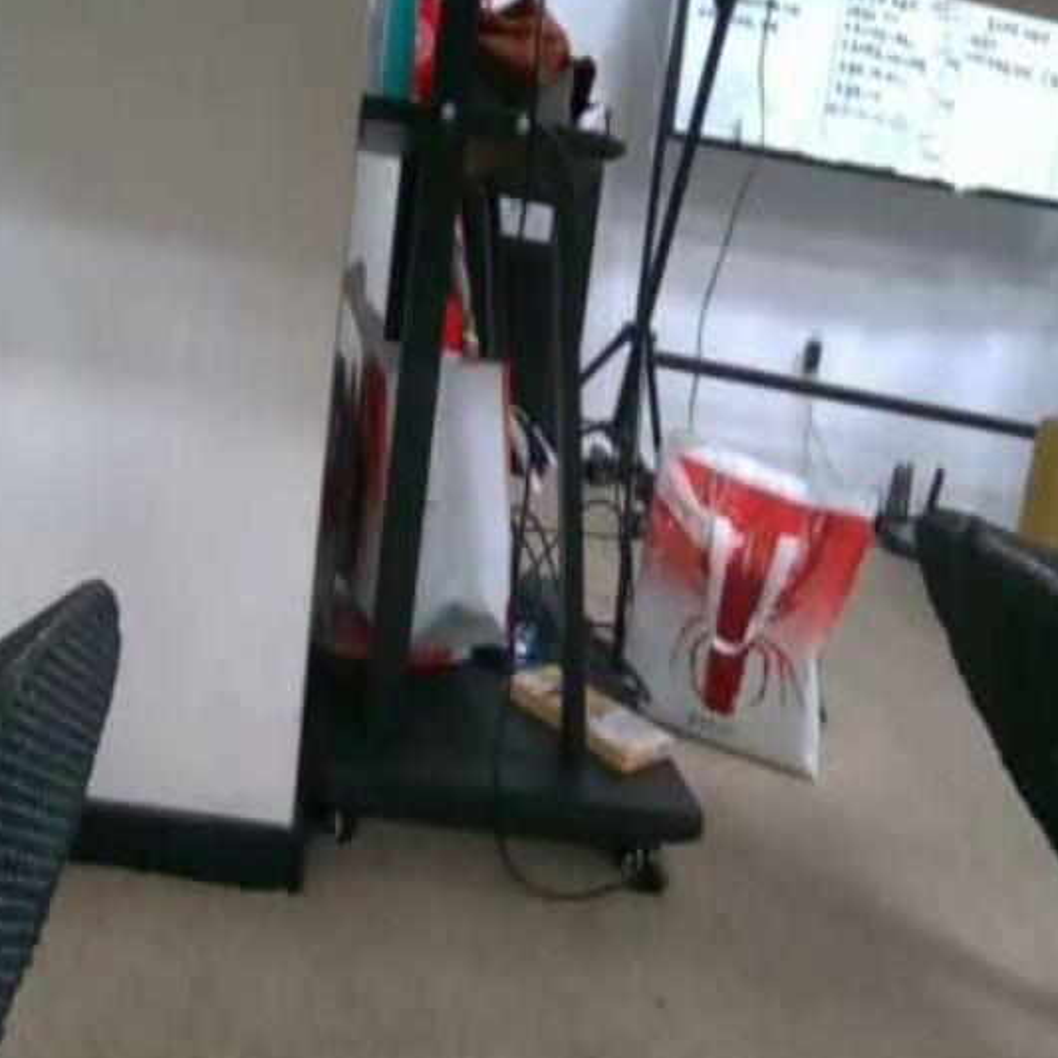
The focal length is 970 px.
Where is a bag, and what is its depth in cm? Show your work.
Pixel: (751, 550)
Endpoints: (639, 583), (833, 626)
Size in pixels = √((833 − 639)² + (626 − 583)²) = 199 px
Actual size ≈ 26.0 cm
Depth = focal length × actual size ÷ size in pixels = 970 × 26.0 ÷ 199 = 126.7 cm
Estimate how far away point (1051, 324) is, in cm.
298.4
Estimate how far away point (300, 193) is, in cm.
78.9
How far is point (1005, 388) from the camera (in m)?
3.016
